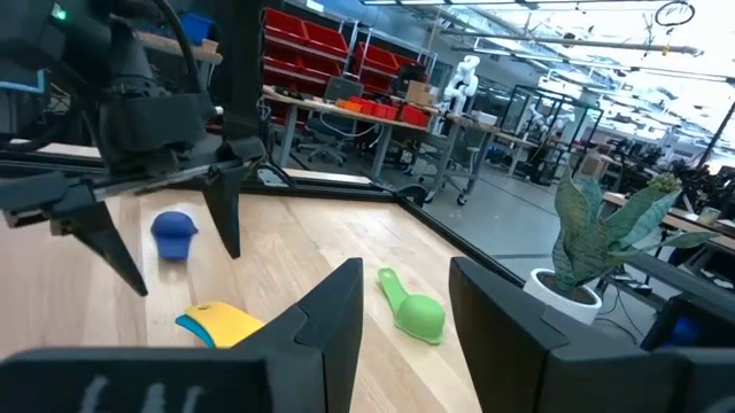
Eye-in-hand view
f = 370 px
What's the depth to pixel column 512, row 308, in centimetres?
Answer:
It's 7.2 centimetres away.
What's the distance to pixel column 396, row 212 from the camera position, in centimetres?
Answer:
I'd estimate 84.0 centimetres.
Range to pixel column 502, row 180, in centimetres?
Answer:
The depth is 540.2 centimetres.
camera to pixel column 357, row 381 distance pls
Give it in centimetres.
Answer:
Around 35.2 centimetres.
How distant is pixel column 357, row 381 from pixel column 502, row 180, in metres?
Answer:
My estimate is 5.443 metres.
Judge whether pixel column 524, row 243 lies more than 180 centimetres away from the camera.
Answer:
yep
